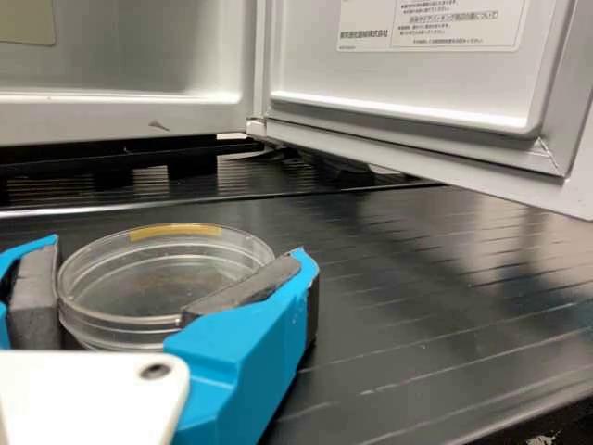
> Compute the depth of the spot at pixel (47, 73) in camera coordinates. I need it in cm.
59cm
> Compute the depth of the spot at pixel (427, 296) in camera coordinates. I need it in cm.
22cm
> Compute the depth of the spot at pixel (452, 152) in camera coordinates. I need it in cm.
29cm
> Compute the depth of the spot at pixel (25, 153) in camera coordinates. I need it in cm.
33cm
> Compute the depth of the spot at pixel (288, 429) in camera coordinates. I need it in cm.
13cm
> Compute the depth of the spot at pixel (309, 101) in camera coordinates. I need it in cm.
40cm
